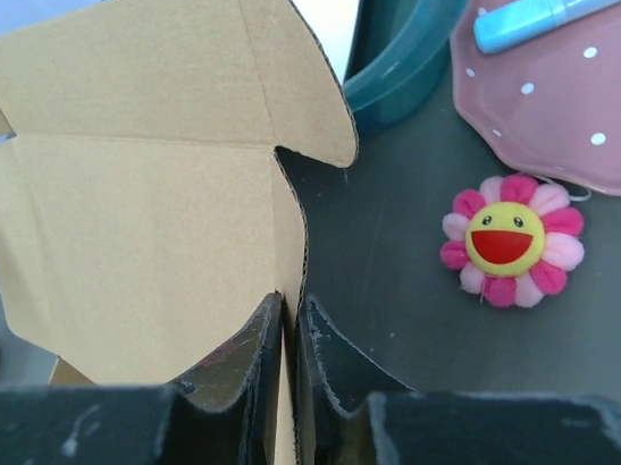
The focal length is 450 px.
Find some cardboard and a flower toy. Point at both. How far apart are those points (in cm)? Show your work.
Cardboard: pixel (144, 216), depth ≈ 21.5 cm
Flower toy: pixel (512, 231), depth ≈ 23.0 cm
Offset across the image ≈ 18.5 cm
Depth offset = 23.0 − 21.5 = 1.5 cm
Total distance = √(offset across the image² + depth offset²) = √(18.5² + 1.5²) = 18.6 cm
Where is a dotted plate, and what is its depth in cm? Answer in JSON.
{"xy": [568, 104], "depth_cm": 23.9}
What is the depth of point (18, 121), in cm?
28.3
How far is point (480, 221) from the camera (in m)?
0.241
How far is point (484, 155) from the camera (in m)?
0.267
